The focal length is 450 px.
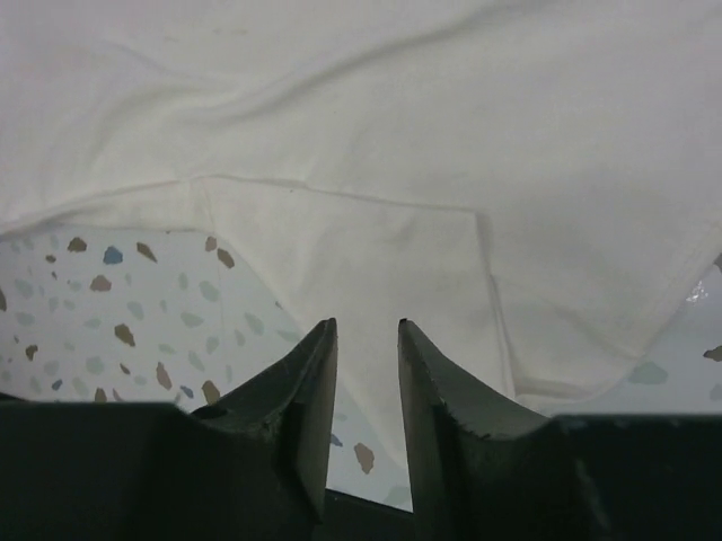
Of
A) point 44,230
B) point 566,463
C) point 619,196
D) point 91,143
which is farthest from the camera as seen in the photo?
point 44,230

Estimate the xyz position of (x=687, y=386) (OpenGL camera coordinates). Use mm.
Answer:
(141, -48, -195)

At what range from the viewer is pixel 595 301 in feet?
0.653

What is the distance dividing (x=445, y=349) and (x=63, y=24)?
28.8cm

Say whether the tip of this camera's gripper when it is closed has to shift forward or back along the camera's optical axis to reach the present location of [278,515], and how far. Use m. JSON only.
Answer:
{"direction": "back", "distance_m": 0.083}

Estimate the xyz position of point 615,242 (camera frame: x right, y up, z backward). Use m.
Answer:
(0.106, 0.015, -0.190)

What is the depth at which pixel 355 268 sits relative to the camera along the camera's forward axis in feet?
0.772

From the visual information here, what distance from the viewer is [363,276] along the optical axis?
235 mm

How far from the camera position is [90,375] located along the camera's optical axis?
33.6cm

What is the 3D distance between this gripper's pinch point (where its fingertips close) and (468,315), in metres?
0.088

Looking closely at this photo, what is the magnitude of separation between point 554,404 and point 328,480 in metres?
0.149

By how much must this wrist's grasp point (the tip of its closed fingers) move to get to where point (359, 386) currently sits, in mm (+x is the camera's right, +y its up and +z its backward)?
(-5, -44, -105)

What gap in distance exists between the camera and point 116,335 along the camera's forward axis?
12.35 inches

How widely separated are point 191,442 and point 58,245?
342 mm

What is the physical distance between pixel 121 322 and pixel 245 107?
18.0 cm

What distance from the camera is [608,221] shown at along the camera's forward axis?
0.619 ft

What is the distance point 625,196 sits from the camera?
7.25 inches

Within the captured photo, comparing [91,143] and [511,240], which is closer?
[511,240]

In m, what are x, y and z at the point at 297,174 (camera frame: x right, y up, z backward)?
(-0.038, 0.054, -0.232)

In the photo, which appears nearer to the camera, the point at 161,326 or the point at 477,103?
the point at 477,103

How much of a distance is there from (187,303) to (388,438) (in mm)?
151

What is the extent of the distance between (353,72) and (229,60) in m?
0.070

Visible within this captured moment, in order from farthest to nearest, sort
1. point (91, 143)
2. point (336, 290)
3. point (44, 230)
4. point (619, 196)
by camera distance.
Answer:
1. point (44, 230)
2. point (91, 143)
3. point (336, 290)
4. point (619, 196)

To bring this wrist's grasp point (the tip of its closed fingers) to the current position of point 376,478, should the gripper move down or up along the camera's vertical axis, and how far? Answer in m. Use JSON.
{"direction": "down", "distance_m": 0.104}

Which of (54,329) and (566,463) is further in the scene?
(54,329)

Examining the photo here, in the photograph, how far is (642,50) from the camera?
6.65 inches

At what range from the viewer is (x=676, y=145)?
0.173 m
